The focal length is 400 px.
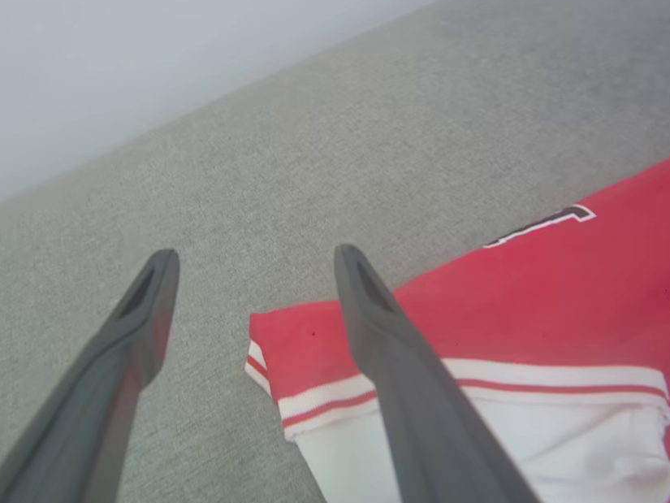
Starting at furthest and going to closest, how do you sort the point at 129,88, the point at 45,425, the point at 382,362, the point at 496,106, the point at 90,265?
1. the point at 129,88
2. the point at 496,106
3. the point at 90,265
4. the point at 382,362
5. the point at 45,425

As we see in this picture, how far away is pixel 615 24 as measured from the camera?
1.264 ft

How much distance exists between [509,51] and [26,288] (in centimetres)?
45.5

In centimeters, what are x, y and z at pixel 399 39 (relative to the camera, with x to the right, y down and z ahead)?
(6.9, -22.5, 42.3)

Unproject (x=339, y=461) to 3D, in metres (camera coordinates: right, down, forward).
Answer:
(0.002, 0.100, 0.196)

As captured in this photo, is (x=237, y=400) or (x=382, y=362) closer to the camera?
(x=382, y=362)

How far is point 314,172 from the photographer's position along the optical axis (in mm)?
305

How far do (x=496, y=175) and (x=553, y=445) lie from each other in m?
0.167

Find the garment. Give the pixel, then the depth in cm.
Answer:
[572,291], 22.8 cm

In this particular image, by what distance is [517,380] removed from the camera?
20.6 cm

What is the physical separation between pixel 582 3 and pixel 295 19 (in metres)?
0.344

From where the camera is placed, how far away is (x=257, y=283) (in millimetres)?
253

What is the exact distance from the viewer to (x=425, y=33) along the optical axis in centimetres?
42.0

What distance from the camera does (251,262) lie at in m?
0.262

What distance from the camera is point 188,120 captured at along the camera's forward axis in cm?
39.7

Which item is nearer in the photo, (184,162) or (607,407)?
(607,407)

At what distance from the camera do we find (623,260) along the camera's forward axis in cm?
23.5

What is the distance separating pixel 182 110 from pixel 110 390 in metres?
0.566
